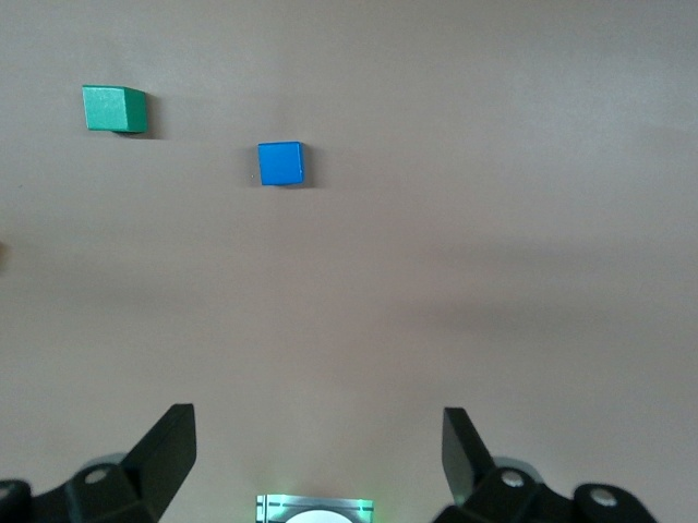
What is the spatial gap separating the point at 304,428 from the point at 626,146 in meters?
0.61

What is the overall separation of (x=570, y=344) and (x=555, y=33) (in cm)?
43.1

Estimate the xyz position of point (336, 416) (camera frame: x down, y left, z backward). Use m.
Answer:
(0.241, 0.024, -0.660)

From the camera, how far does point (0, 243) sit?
0.58 metres

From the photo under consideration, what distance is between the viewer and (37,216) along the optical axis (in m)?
0.57

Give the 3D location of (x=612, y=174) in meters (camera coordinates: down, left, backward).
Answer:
(-0.119, -0.351, -0.564)

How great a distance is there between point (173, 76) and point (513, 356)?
0.61 meters

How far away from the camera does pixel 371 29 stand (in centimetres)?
51.3

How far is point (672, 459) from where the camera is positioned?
27.15 inches

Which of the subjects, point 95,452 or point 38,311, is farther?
point 95,452

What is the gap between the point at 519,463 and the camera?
689mm

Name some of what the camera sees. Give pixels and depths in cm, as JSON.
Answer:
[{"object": "blue block", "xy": [281, 162], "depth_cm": 51.4}, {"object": "green cube", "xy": [113, 109], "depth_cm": 48.6}]

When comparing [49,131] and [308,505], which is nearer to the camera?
[49,131]

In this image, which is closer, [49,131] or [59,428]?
[49,131]

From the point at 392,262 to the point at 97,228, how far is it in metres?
0.41

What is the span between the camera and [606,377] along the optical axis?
2.124 feet

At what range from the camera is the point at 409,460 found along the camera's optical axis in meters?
0.69

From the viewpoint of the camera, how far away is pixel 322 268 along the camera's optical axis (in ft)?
1.95
